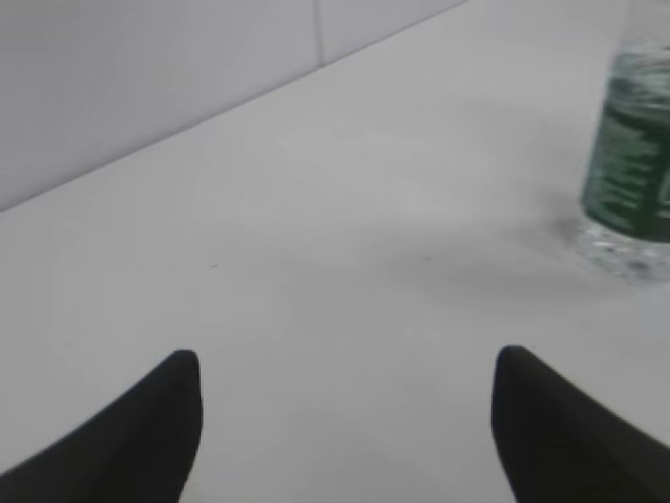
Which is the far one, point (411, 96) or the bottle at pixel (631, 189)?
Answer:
The farther one is point (411, 96).
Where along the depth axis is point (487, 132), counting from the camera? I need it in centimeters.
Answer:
Estimated at 37.5 centimeters.
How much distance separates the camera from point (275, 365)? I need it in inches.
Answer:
8.5 inches or so.
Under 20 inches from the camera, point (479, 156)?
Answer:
Yep
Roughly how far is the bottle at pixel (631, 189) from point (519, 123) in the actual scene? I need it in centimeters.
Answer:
That's roughly 17.7 centimeters.
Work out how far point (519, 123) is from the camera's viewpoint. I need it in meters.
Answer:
0.385 meters or so.
